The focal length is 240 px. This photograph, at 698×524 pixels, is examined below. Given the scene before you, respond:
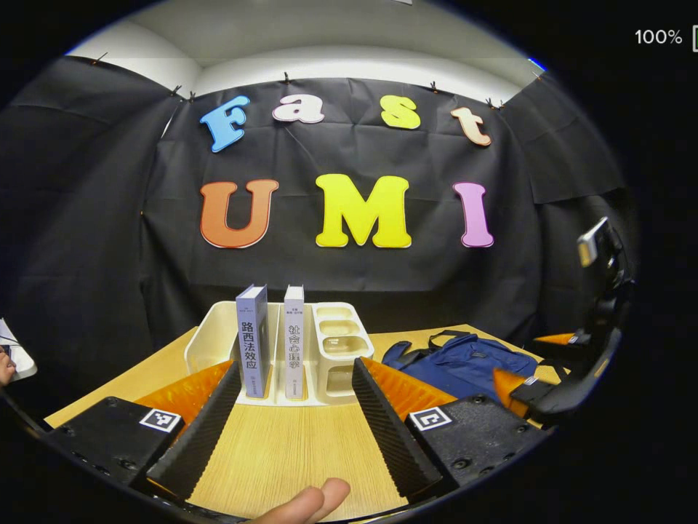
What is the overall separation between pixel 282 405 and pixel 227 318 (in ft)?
0.93

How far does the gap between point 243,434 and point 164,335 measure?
737 mm

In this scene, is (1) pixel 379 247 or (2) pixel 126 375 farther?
(1) pixel 379 247

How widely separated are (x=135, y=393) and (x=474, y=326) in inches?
46.75

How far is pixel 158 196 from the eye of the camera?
0.68 meters

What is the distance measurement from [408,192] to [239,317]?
31.29 inches

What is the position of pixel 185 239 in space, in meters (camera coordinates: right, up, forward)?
(-0.612, 0.102, 0.717)

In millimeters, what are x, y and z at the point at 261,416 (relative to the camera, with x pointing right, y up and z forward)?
(-141, -321, 312)

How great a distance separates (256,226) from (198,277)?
312 millimetres

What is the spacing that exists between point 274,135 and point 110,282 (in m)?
0.96

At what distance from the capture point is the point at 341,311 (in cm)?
56.8

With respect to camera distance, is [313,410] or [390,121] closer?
[313,410]

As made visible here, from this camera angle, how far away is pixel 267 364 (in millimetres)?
478

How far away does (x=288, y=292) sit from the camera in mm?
450

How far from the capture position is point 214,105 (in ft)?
2.54

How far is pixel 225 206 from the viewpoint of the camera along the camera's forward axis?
75.7cm

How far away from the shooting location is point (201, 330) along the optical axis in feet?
1.25

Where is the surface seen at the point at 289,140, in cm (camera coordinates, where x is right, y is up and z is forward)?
(-22.1, 58.2, 83.4)

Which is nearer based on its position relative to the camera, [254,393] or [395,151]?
[254,393]

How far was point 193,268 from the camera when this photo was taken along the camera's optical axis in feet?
2.37

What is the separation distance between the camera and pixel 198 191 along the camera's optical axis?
0.74 meters
